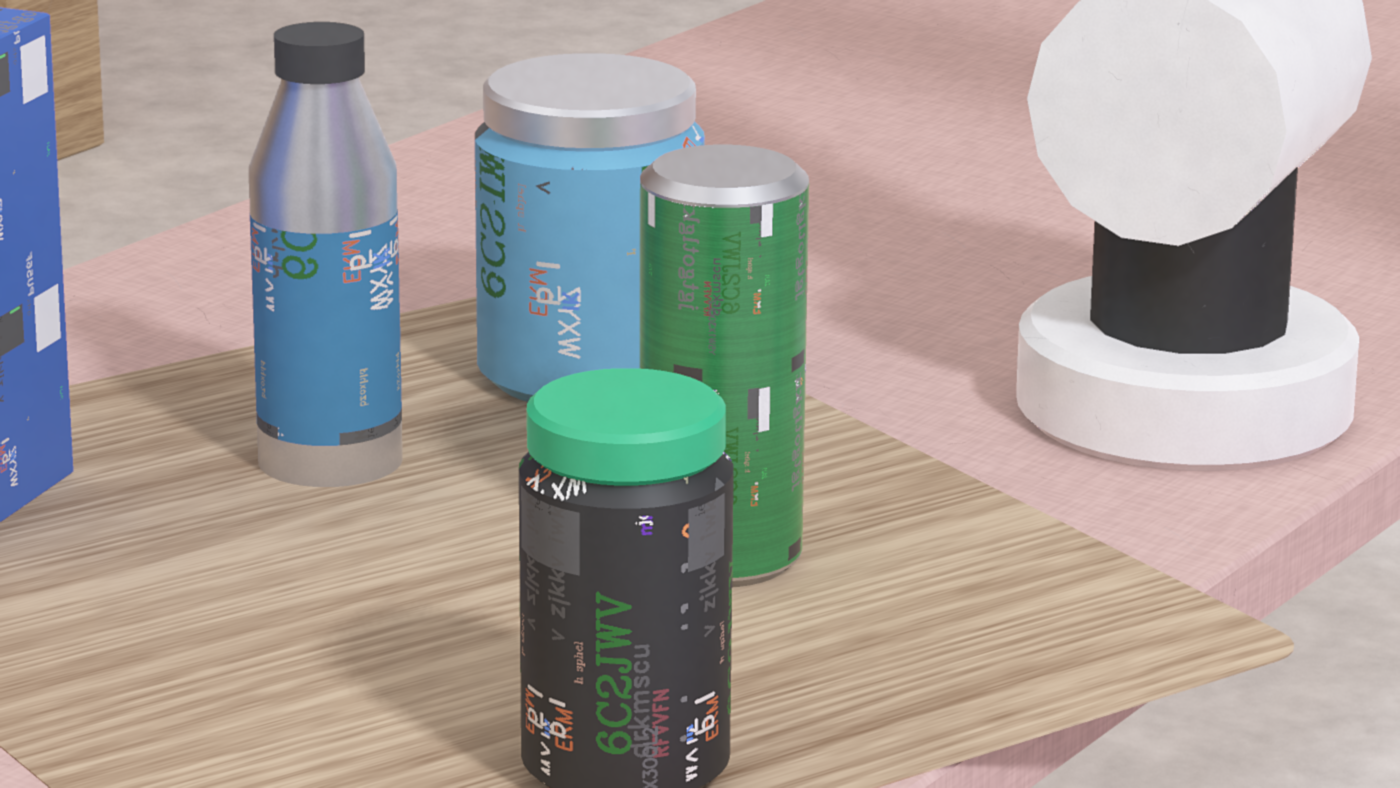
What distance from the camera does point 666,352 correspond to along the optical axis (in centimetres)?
124.2

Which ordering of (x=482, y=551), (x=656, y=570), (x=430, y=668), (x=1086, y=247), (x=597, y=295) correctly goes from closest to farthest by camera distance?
(x=656, y=570), (x=430, y=668), (x=482, y=551), (x=597, y=295), (x=1086, y=247)

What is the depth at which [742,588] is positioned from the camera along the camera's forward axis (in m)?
1.267

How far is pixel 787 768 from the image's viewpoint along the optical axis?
114.7 centimetres

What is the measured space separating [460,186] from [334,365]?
0.337 metres

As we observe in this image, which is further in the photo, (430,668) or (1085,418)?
(1085,418)

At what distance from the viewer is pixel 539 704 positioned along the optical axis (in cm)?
111.6

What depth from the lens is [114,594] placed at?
1259 mm

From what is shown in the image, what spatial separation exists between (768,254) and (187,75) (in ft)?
10.629

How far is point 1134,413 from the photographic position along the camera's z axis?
1.359 meters

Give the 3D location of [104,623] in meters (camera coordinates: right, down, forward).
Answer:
(-0.186, 0.072, 1.238)

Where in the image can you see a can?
(735, 323)

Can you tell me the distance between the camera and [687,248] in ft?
4.020

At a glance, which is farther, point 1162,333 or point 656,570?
point 1162,333

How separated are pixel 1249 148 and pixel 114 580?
0.400 meters

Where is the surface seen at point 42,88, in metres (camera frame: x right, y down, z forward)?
(-0.215, -0.100, 1.298)

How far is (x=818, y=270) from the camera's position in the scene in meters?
1.559

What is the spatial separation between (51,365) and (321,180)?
0.113 m
